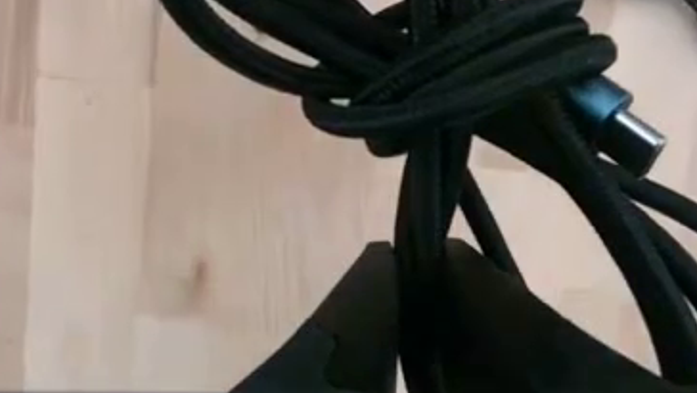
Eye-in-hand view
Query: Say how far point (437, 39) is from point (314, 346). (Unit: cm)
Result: About 4.4 cm.
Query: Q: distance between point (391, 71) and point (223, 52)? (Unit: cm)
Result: About 2.4 cm.
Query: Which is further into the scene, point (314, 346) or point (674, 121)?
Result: Point (674, 121).
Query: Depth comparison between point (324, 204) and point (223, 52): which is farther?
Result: Point (324, 204).
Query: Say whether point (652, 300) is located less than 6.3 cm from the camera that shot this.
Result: No.
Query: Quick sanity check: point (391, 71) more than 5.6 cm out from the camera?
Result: Yes.
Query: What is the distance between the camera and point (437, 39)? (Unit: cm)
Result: About 8.5 cm.
